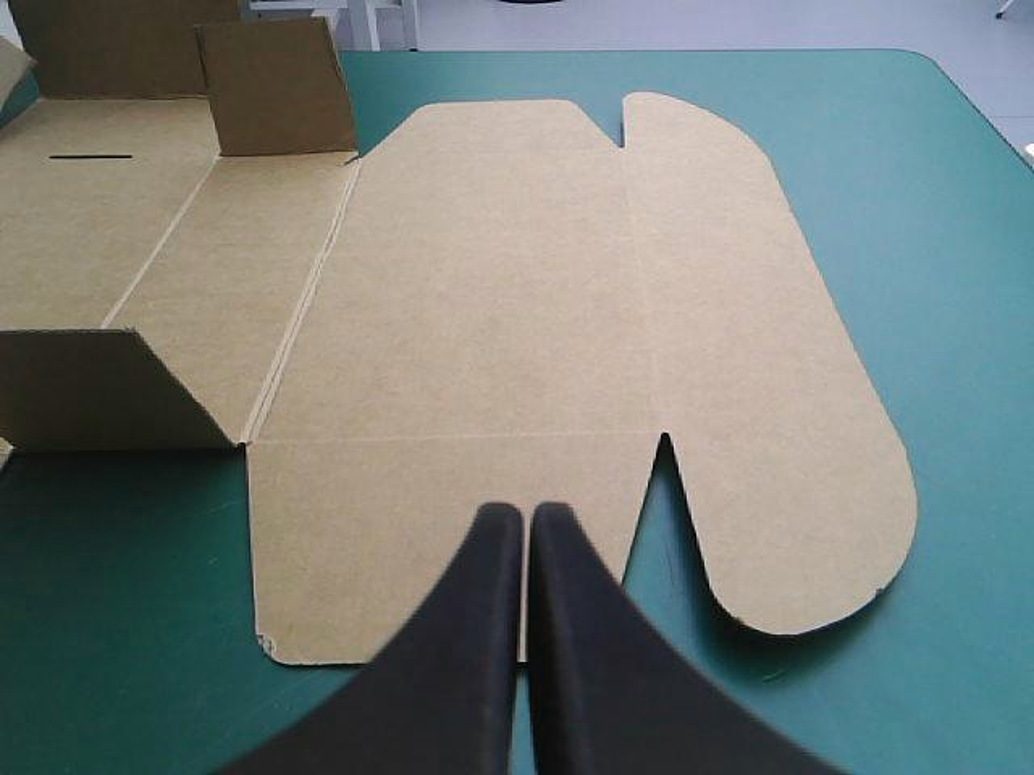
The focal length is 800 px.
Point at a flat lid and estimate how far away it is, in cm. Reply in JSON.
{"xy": [483, 289], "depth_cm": 43.9}
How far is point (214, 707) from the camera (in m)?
0.265
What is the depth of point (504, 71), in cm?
67.7
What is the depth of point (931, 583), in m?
0.300
